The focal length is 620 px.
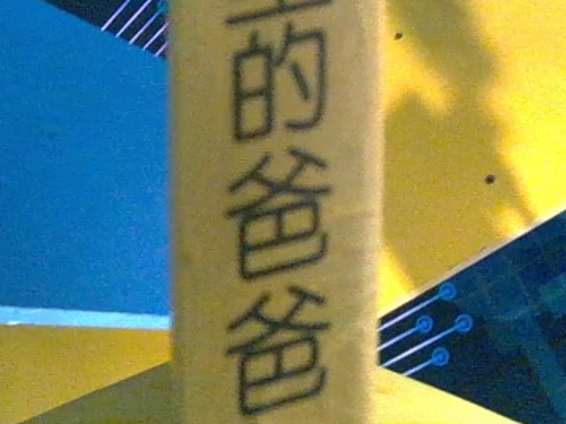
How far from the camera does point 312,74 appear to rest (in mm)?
45

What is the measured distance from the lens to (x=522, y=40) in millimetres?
384

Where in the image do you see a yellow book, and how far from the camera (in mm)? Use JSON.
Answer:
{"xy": [271, 180], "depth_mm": 46}

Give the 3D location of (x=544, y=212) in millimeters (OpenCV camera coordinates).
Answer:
(152, 0, 362)

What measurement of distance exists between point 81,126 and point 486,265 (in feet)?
1.52

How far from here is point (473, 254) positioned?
383 mm

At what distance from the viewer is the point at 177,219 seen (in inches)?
1.86

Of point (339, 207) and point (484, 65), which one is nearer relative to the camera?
point (339, 207)

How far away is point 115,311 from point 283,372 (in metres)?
0.23

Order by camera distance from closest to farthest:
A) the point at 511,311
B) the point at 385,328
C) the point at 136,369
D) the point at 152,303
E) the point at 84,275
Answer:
the point at 84,275, the point at 152,303, the point at 136,369, the point at 511,311, the point at 385,328

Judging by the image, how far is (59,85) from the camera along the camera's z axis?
12.30 inches

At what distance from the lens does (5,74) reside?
0.28m

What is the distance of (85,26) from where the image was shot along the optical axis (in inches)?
14.25

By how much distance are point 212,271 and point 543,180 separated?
0.36 meters

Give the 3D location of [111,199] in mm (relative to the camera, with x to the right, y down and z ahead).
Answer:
(-84, -6, 299)

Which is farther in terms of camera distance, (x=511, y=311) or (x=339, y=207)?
(x=511, y=311)

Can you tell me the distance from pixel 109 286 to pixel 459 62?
0.897ft

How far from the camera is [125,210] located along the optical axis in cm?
30.3
